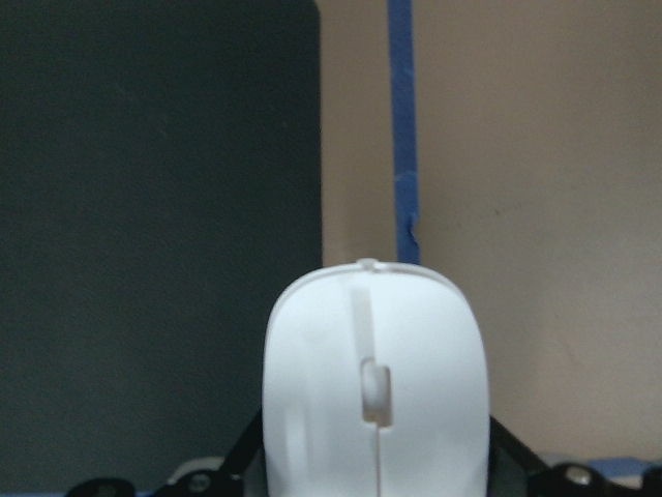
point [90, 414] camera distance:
8 in.
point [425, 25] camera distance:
8 in.
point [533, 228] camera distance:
8 in.
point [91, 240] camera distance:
8 in.
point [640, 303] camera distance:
9 in.
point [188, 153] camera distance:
8 in.
